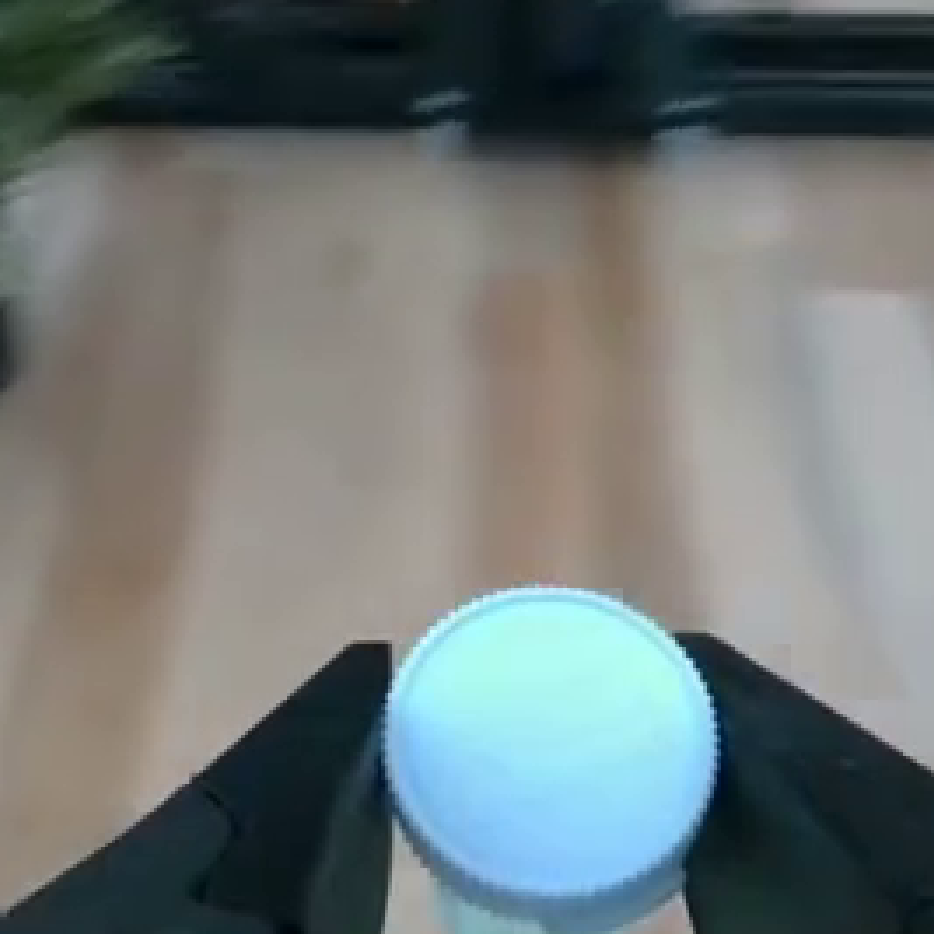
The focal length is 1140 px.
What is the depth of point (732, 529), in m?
0.371
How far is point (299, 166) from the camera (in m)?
0.502
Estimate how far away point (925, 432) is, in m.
0.395
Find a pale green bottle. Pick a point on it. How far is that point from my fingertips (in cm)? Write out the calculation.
Where the fingertips would meet: at (523, 692), depth ≈ 10.9 cm
Pale green bottle: at (543, 778), depth ≈ 8.7 cm
Forward = object depth - fingertip depth = 8.7 - 10.9 = -2.2 cm
Right of the fingertips ≈ 0.0 cm
Down from the fingertips ≈ 0.3 cm
Distance = sqrt(forward^2 + right^2 + down^2) = sqrt((-2.2)^2 + 0.0^2 + 0.3^2) = 2.2 cm
